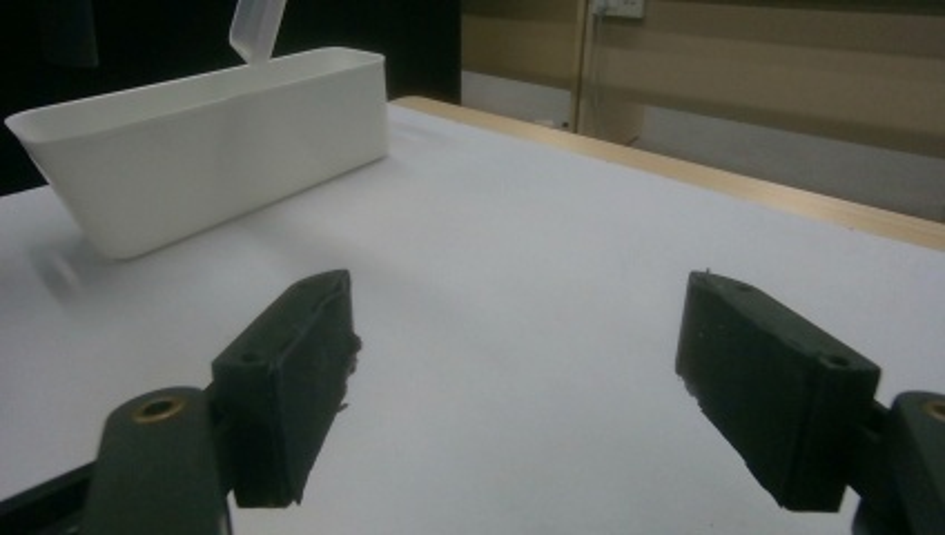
lens-to-bin distance ... 36.1 centimeters
the bin major axis length ... 25.6 centimeters
